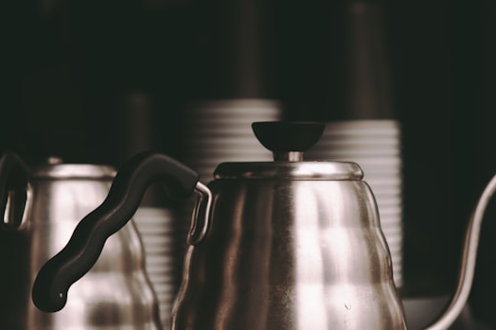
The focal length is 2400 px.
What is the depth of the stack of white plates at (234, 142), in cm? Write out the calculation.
Opposite edges: (189, 118), (280, 118)
Real size ≈ 5.6 cm
Apparent size = 280 - 189 = 91 px
Depth = focal length × real size / apparent size = 2400 × 5.6 / 91 = 147.7 cm
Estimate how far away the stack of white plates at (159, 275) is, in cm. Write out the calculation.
Opposite edges: (138, 208), (167, 328)
Real size ≈ 7.5 cm
Apparent size = √((167 - 138)² + (328 - 208)²) = 123 px
Depth = focal length × real size / apparent size = 2400 × 7.5 / 123 = 146.3 cm
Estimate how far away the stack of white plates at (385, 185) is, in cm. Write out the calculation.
Opposite edges: (394, 119), (397, 287)
Real size ≈ 10.5 cm
Apparent size = √((397 - 394)² + (287 - 119)²) = 168 px
Depth = focal length × real size / apparent size = 2400 × 10.5 / 168 = 150.0 cm
